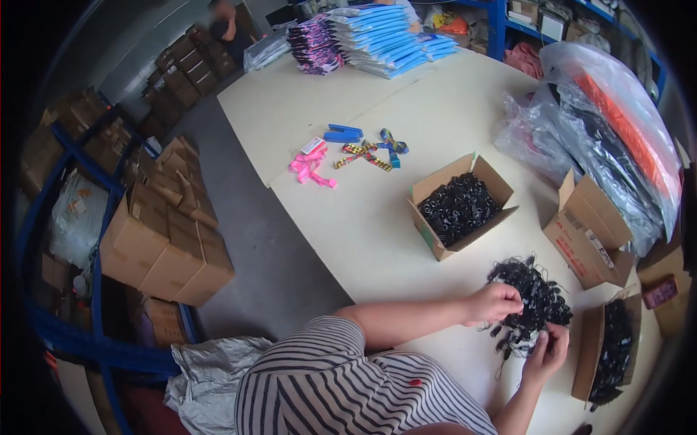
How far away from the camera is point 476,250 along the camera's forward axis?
422mm

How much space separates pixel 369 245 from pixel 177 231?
4.263 feet

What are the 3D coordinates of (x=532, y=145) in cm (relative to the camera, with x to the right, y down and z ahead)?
(46.1, -19.7, 43.5)

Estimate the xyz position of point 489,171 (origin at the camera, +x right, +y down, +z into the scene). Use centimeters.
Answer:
(23.9, -8.8, 35.2)

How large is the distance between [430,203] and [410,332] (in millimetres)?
230

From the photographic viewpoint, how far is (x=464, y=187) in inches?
14.94

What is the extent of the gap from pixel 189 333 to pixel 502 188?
5.988 ft

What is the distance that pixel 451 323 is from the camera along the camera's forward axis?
317 mm

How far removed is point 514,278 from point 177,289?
1697 mm

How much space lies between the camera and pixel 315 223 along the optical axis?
0.549 meters

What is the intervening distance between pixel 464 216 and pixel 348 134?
16.65 inches

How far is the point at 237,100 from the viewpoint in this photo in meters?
1.014

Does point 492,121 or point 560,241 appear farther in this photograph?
point 492,121

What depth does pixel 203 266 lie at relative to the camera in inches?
45.01

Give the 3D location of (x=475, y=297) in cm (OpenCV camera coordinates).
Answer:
(18.5, 12.2, 30.1)

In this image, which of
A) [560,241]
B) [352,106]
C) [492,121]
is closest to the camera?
[560,241]

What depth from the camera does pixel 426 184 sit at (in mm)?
405

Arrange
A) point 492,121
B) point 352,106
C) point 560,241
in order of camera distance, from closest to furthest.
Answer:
point 560,241, point 492,121, point 352,106

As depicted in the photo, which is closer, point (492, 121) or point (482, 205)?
point (482, 205)

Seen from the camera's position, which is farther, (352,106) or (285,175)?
(352,106)

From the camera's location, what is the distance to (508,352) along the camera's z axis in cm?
30.1

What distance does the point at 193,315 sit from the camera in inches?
49.10

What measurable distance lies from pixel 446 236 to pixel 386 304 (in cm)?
15.4
